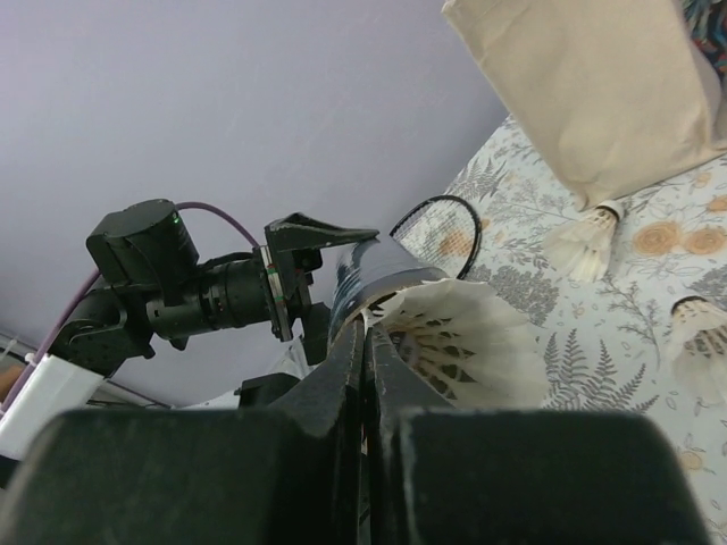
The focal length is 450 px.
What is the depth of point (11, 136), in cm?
59.0
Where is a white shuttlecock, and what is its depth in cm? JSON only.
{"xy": [576, 246], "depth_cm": 41.7}
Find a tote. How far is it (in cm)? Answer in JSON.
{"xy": [611, 91], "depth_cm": 40.4}
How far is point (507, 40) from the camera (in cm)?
38.2
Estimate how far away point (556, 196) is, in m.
0.53
